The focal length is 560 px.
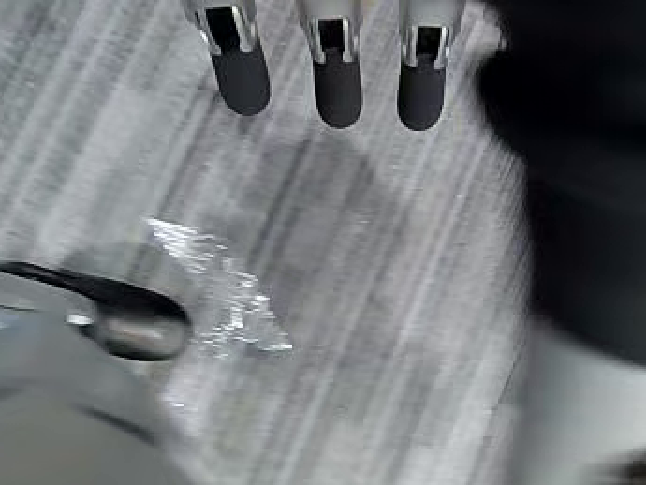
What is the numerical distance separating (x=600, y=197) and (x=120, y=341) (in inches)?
22.39

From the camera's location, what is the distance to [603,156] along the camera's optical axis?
0.083 m

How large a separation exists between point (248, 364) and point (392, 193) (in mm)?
247

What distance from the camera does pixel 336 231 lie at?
64.0 centimetres

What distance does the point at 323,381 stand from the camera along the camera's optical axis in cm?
63.3

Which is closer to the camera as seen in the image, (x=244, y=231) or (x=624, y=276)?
(x=624, y=276)

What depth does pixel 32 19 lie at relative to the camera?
634 mm

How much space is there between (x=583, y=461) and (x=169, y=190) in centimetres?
55.7

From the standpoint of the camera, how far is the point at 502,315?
65.7 cm

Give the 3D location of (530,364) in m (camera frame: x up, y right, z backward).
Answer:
(-0.029, 0.049, -0.128)

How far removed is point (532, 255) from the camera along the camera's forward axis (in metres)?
0.110

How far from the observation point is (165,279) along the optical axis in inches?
24.80

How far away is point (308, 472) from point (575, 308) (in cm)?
57.8

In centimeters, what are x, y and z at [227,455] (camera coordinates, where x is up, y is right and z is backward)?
(-23.0, -10.0, -62.7)

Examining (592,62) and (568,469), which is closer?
(592,62)

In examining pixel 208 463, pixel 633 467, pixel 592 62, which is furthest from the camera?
pixel 208 463

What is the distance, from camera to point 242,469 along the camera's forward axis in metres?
0.627

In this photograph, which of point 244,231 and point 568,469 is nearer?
point 568,469

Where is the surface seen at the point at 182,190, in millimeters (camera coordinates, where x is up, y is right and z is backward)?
(55, -145, -631)

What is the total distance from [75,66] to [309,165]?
254mm

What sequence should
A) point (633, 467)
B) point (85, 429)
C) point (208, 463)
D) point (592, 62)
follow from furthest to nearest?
point (208, 463), point (85, 429), point (633, 467), point (592, 62)

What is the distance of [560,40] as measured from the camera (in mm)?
69

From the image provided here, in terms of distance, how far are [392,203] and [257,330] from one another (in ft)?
0.677
